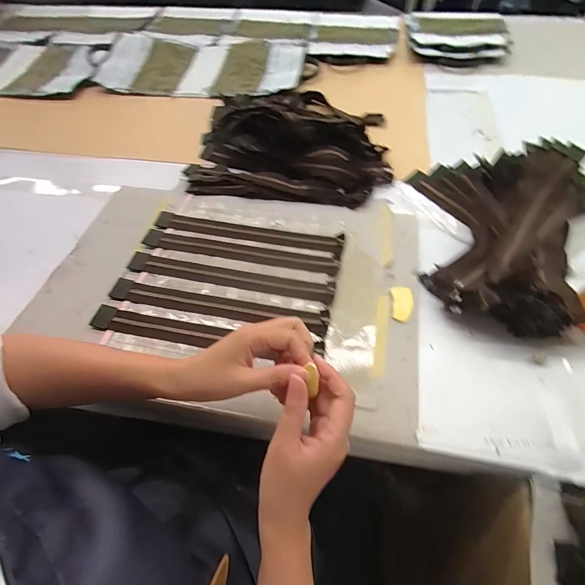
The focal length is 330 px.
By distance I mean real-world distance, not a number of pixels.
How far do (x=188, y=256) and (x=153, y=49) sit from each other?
2.050 ft

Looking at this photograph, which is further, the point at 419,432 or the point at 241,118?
the point at 241,118

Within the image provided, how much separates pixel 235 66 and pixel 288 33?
300 millimetres

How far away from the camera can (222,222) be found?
0.56 metres

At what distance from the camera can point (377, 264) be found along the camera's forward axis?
50.1 centimetres

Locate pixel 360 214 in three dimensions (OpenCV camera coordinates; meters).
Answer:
(0.115, -0.131, 0.555)

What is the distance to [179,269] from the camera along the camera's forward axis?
50.9 cm

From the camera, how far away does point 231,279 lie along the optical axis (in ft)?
1.62

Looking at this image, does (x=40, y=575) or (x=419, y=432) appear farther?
(x=419, y=432)

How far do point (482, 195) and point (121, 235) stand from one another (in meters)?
0.58

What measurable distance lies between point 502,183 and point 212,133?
541mm

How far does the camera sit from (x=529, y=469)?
1.130 feet

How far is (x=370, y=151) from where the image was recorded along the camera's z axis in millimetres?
613

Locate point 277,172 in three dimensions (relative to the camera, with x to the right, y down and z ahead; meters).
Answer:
(-0.027, -0.216, 0.595)

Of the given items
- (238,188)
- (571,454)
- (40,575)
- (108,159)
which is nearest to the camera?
(40,575)

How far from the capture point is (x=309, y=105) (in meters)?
0.74

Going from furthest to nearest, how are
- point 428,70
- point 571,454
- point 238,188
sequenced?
point 428,70 > point 238,188 > point 571,454

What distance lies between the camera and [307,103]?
2.444 ft

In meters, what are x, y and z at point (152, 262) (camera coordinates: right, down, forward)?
(-0.217, -0.047, 0.511)

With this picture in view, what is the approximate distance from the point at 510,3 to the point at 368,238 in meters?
1.73

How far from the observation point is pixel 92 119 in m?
0.77

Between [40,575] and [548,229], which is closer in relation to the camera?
[40,575]

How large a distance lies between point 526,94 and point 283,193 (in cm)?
63.0
